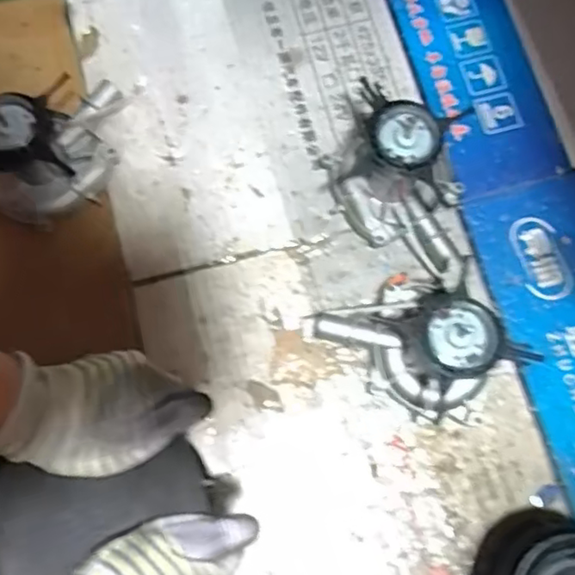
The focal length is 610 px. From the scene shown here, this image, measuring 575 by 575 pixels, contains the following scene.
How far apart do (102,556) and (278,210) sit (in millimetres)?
342

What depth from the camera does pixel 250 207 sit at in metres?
0.591

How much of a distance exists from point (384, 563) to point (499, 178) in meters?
0.368

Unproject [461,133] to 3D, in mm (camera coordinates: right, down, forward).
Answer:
(171, -151, 601)

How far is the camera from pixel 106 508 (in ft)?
1.279

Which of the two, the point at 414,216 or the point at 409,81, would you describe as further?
the point at 409,81

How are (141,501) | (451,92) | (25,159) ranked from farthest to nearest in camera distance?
(451,92), (25,159), (141,501)

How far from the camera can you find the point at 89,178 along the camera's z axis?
0.565 meters

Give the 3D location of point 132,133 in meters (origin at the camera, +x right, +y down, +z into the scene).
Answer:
(-0.154, -0.153, 0.609)

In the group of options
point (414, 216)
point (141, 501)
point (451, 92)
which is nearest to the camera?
point (141, 501)

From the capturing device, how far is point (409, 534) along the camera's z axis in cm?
51.6

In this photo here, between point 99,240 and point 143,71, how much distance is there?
0.183 metres

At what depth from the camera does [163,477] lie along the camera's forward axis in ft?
1.319

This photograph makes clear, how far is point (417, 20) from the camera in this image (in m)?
0.633

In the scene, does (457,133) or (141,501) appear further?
(457,133)

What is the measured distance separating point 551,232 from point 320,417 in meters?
0.283

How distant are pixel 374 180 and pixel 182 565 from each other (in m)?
0.358

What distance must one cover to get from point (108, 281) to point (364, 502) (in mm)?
304

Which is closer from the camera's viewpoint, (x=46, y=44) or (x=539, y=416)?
(x=539, y=416)

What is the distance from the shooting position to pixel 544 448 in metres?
0.535

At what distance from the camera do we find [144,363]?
0.397 metres

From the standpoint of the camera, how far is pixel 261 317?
56.3cm

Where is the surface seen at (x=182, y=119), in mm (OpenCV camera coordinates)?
(-106, -169, 616)
